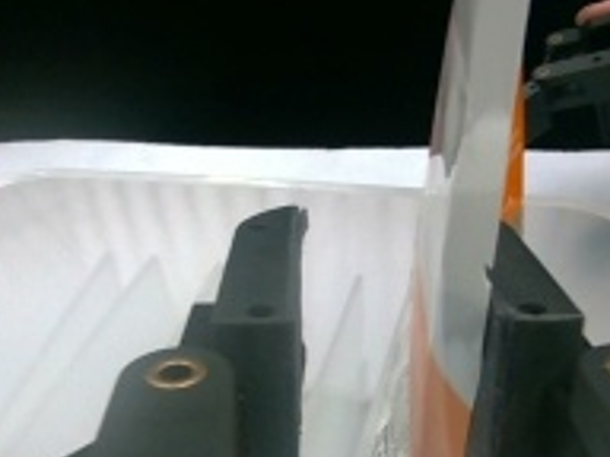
### From this vantage point, how far off is point (135, 309)? In cm, please.
26.9

### Of point (141, 312) and point (573, 160), which has the smaller depth?
point (141, 312)

### Tell me if point (39, 176) is beyond 62 centimetres from the camera. Return a boolean.
false

### From the camera, how far is point (23, 309)? In cm, please.
28.1

### what is distance of point (17, 242) to the camera
In cm, please.
27.0

### What's the distance to point (138, 153) from the camera position? In cm, please.
50.5

